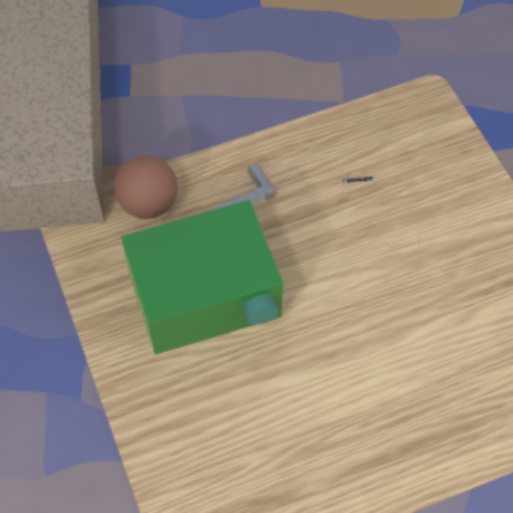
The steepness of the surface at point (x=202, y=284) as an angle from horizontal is 0 deg.
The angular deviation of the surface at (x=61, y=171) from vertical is 90 deg.
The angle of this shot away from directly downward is 30 deg.
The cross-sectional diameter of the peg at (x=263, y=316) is 1.9 cm.
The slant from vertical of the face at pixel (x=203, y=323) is 0 deg.
